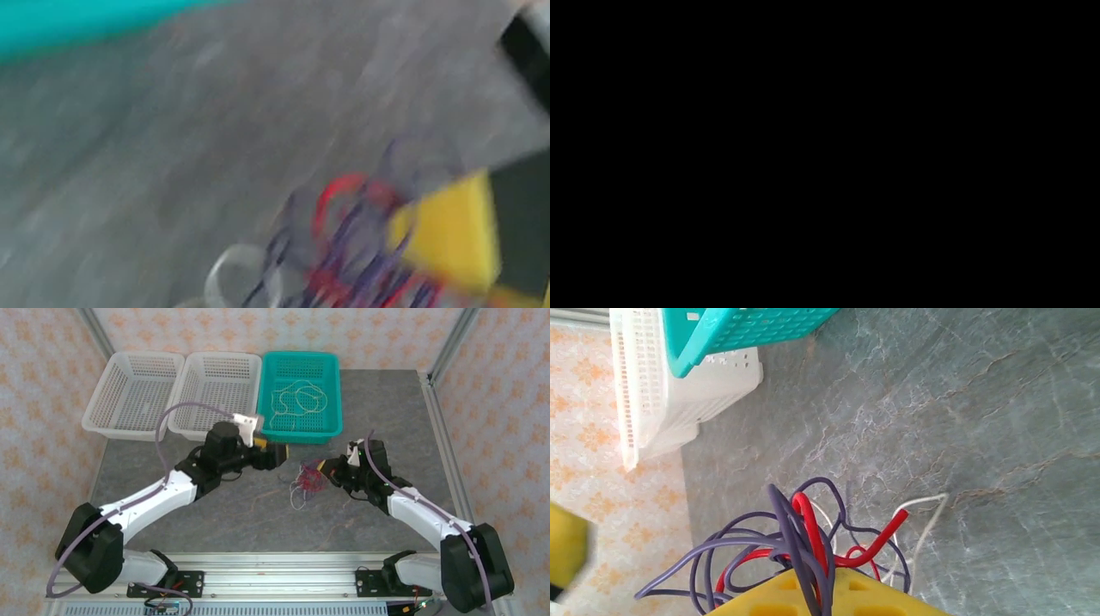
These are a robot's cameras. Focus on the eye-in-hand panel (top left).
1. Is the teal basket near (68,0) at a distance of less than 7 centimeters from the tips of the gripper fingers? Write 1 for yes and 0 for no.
0
